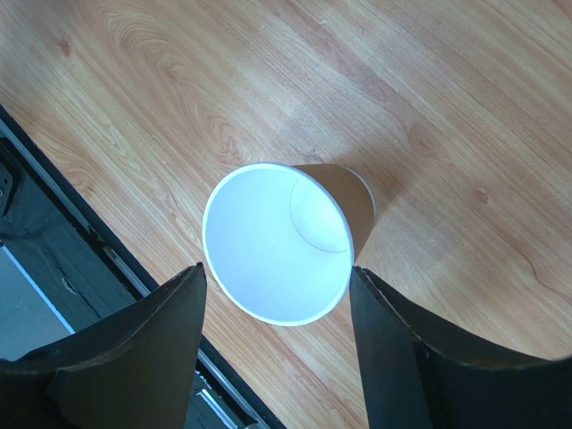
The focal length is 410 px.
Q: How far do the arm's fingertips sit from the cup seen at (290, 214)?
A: 15.5 cm from the fingertips.
